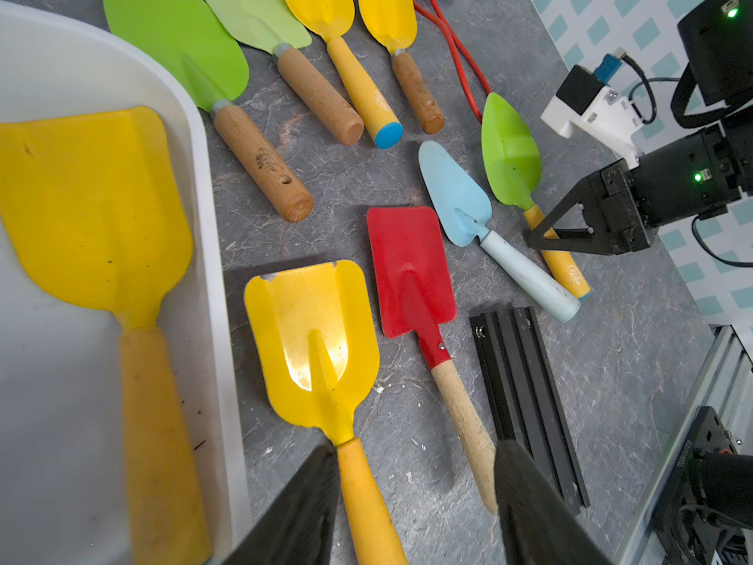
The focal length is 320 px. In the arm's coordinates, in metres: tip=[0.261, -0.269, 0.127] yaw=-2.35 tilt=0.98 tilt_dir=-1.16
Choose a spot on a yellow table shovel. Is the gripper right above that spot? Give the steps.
Yellow table shovel: pixel (313, 341)
Spot straight below the gripper: (317, 449)
Gap right in the picture ≈ -0.012 m
Gap up in the picture ≈ 0.055 m
Picture right, in the arm's axes = (cos(yaw), sin(yaw)) = (cos(-2.35), sin(-2.35)) = (-0.703, -0.711)
Picture up, in the arm's axes = (-sin(yaw), cos(yaw)) = (0.711, -0.703)
Move = gap right * picture right + gap up * picture up = -0.012 * (-0.703, -0.711) + 0.055 * (0.711, -0.703) = (0.048, -0.030) m
Goal = tip + move = (0.261, -0.269) + (0.048, -0.030) = (0.309, -0.299) m
Length of the move = sqrt(0.048^2 + (-0.030)^2) = 0.057 m
Lined up (within 0.02 m)? 0.057 >= 0.02, so no
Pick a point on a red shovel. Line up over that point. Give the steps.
Red shovel: pixel (410, 271)
Spot straight below the gripper: (317, 449)
Gap right in the picture ≈ 0.057 m
Gap up in the picture ≈ 0.115 m
Picture right, in the arm's axes = (cos(yaw), sin(yaw)) = (cos(-2.35), sin(-2.35)) = (-0.703, -0.711)
Picture up, in the arm's axes = (-sin(yaw), cos(yaw)) = (0.711, -0.703)
Move = gap right * picture right + gap up * picture up = 0.057 * (-0.703, -0.711) + 0.115 * (0.711, -0.703) = (0.042, -0.121) m
Goal = tip + move = (0.261, -0.269) + (0.042, -0.121) = (0.303, -0.390) m
Length of the move = sqrt(0.042^2 + (-0.121)^2) = 0.128 m
Lined up already (within 0.02 m)? 0.128 >= 0.02, so no
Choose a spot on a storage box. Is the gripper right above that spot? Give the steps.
Storage box: pixel (213, 301)
Spot straight below the gripper: (317, 449)
Gap right in the picture ≈ -0.063 m
Gap up in the picture ≈ 0.053 m
Picture right, in the arm's axes = (cos(yaw), sin(yaw)) = (cos(-2.35), sin(-2.35)) = (-0.703, -0.711)
Picture up, in the arm's axes = (-sin(yaw), cos(yaw)) = (0.711, -0.703)
Move = gap right * picture right + gap up * picture up = -0.063 * (-0.703, -0.711) + 0.053 * (0.711, -0.703) = (0.082, 0.008) m
Goal = tip + move = (0.261, -0.269) + (0.082, 0.008) = (0.343, -0.261) m
Length of the move = sqrt(0.082^2 + 0.008^2) = 0.082 m
Lined up (within 0.02 m)? 0.082 >= 0.02, so no
